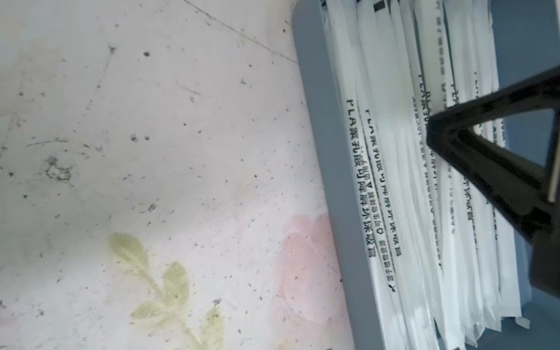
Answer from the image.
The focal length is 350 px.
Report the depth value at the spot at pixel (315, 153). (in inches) 8.6
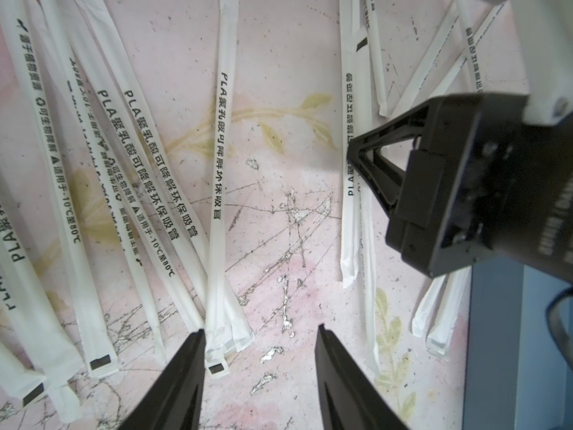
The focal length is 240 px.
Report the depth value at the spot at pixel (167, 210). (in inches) 5.7
